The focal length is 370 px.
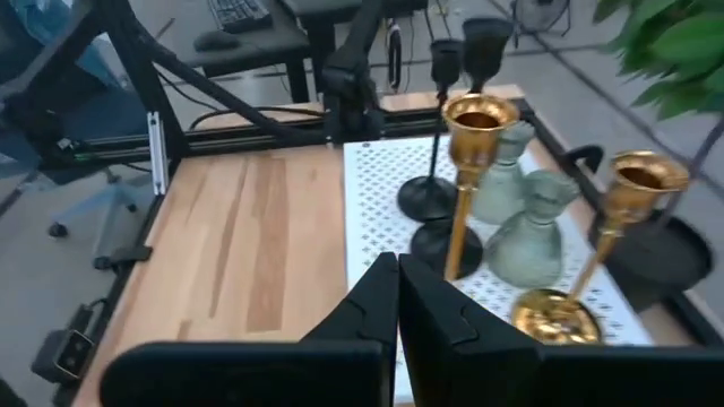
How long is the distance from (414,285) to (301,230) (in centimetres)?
52.5

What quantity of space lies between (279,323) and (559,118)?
2667 millimetres

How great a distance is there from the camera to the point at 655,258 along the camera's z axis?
1.356 feet

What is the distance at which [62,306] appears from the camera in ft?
4.71

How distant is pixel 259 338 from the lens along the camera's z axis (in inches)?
18.18

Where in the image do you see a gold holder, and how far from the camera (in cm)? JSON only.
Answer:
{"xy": [479, 119], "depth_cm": 17.1}

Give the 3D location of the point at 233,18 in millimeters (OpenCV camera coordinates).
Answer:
(-395, -564, 1101)

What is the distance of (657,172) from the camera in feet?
0.58

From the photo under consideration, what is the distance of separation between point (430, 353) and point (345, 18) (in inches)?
42.92

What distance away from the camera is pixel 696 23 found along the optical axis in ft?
0.72

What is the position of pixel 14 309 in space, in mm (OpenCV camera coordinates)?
(-1384, 409, 1440)

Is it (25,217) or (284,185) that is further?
(25,217)

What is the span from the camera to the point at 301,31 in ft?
3.57

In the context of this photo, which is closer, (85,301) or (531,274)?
(531,274)

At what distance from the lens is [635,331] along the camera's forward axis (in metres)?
0.28

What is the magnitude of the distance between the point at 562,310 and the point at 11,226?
2.40m

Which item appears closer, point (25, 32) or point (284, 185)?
point (284, 185)

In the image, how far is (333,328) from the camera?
0.06m
